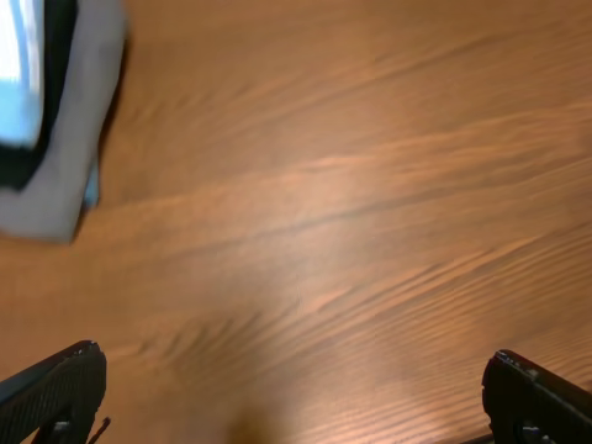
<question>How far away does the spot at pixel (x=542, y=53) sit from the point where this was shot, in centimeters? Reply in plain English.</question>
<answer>In this image, the depth of the spot at pixel (x=542, y=53) is roughly 55.5 cm.</answer>
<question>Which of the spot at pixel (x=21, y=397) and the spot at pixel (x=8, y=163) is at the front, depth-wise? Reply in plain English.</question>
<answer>Comparing the spot at pixel (x=21, y=397) and the spot at pixel (x=8, y=163), the smaller distance from the camera belongs to the spot at pixel (x=21, y=397).</answer>
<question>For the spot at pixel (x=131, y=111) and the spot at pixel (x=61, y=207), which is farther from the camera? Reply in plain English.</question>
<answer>For the spot at pixel (x=131, y=111) versus the spot at pixel (x=61, y=207), the deeper object is the spot at pixel (x=131, y=111).</answer>
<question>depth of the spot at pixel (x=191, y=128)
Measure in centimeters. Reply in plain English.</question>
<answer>The estimated depth of the spot at pixel (x=191, y=128) from the camera is 50.3 cm.</answer>
